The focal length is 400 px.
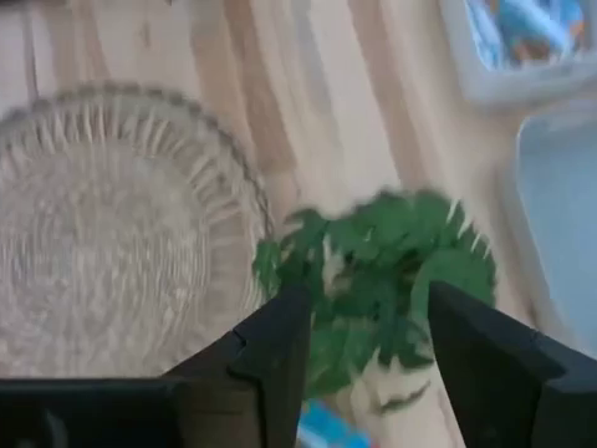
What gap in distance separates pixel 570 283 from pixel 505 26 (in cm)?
25.2

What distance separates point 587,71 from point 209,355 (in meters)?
0.399

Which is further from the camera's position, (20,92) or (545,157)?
(20,92)

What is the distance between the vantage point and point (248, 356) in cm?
6.5

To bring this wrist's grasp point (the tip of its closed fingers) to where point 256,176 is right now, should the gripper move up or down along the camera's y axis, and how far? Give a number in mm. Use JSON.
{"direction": "up", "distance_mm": 66}

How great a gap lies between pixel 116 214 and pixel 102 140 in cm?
8.3

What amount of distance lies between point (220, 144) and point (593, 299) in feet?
1.261

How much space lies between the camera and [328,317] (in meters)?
0.271

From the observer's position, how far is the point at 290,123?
0.415 metres

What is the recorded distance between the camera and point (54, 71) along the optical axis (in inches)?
18.37

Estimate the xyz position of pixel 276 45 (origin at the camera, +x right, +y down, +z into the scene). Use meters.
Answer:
(-0.022, -0.191, 0.435)

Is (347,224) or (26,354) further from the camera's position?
(26,354)

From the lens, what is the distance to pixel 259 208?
1.295 feet

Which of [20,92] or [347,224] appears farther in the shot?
[20,92]

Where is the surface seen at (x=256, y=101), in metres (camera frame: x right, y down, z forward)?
(-0.042, -0.128, 0.425)

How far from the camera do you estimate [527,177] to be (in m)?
0.368

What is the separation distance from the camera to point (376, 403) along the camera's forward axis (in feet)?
1.156

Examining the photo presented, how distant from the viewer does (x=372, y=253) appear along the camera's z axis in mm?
260

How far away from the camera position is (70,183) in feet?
1.414

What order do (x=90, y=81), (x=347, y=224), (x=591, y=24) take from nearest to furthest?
(x=347, y=224), (x=591, y=24), (x=90, y=81)

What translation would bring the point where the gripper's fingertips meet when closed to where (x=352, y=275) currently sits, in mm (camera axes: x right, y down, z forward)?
(17, 16, 160)

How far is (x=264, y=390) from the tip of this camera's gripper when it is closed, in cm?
5.4

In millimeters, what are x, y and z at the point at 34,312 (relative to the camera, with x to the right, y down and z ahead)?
(-255, 86, 409)

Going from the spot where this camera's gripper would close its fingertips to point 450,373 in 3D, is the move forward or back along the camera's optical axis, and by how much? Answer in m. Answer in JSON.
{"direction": "back", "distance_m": 0.021}

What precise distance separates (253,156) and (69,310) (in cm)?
23.2

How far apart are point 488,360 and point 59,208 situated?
45.4 cm

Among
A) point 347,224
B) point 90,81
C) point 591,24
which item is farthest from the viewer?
point 90,81
